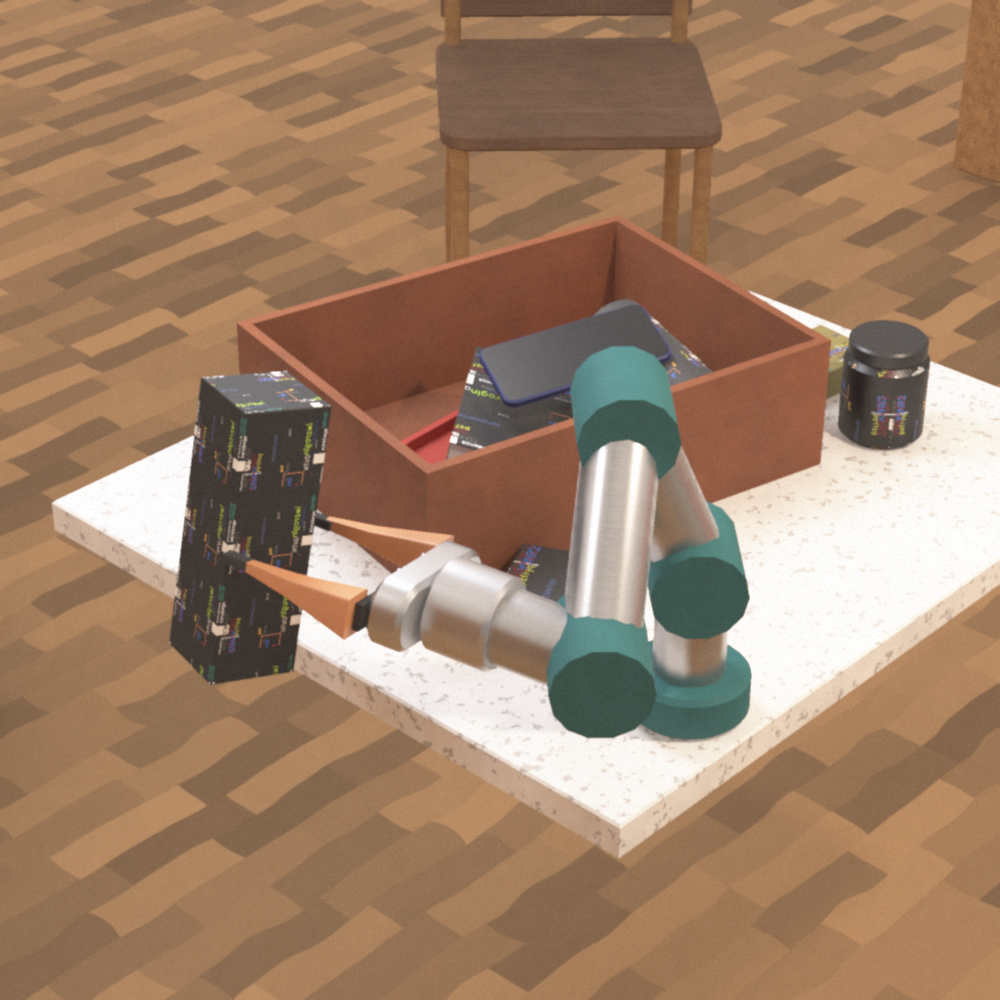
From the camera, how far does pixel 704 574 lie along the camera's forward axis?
1.673 meters

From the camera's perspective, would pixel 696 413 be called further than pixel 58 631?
No

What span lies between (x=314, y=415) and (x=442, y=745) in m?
0.279

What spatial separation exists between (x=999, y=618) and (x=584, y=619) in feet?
6.367

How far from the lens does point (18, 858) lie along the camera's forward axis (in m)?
2.941

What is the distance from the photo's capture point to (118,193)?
4631 millimetres

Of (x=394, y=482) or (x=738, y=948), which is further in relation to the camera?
(x=738, y=948)

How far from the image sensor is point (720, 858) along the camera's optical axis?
2.949m

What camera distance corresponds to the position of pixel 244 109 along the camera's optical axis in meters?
4.998

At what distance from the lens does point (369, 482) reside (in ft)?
6.276

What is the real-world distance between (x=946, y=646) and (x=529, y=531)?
1.555m

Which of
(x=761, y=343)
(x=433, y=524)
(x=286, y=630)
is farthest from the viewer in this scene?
(x=761, y=343)

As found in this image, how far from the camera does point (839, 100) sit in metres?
5.061

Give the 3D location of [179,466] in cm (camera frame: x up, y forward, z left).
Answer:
(2.9, 207.0, 27.5)

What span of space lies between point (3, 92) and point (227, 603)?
3.625 m

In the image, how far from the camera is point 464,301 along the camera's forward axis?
2.158m

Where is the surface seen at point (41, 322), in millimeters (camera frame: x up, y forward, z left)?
(306, 4165, 791)
